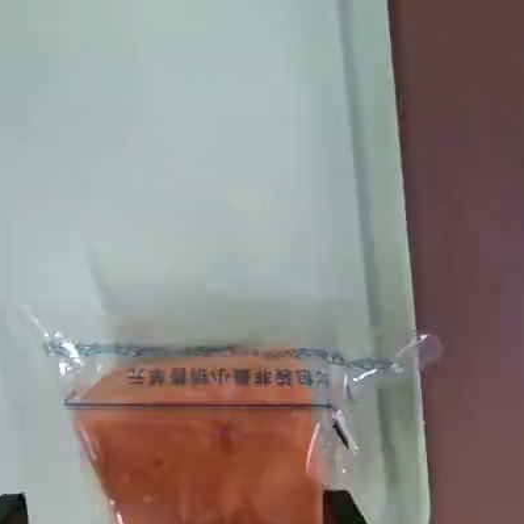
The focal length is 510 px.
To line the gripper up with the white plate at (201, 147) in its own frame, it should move 0.6 centimetres to the right and 11.2 centimetres up.
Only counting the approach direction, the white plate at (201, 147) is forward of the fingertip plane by 4.2 centimetres.
